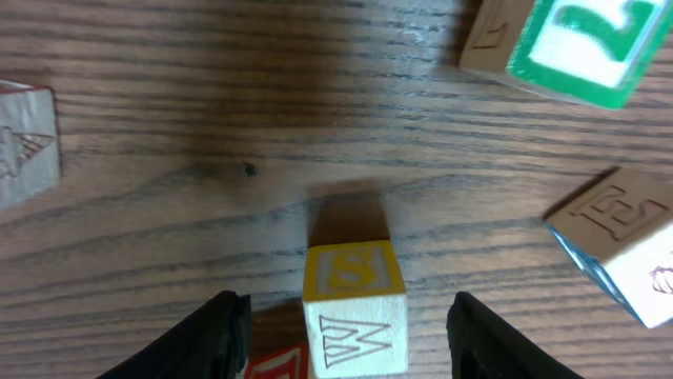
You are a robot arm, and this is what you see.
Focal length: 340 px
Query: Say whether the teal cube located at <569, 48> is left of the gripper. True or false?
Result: False.
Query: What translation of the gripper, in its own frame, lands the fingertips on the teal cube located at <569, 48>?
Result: Right: 2.0 inches / up: 2.7 inches / forward: 0.3 inches.
